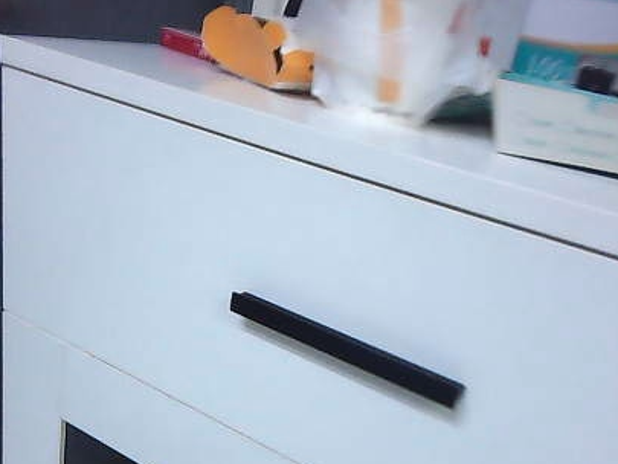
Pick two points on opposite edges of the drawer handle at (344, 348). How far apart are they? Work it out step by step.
Actual span ≈ 14.4 cm
Edge pixels: (231, 299), (458, 397)
Span in the image = sqrt((458 - 231)^2 + (397 - 299)^2) = 247 px
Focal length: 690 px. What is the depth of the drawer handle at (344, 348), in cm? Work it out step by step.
Depth = focal length * actual span / span in the image = 690 * 14.4 / 247 = 40.2 cm
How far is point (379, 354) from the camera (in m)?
0.38
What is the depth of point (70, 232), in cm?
47.8
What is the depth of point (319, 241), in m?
0.39
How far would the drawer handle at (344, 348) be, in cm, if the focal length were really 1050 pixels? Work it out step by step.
Depth = focal length * actual span / span in the image = 1050 * 14.4 / 247 = 61.2 cm
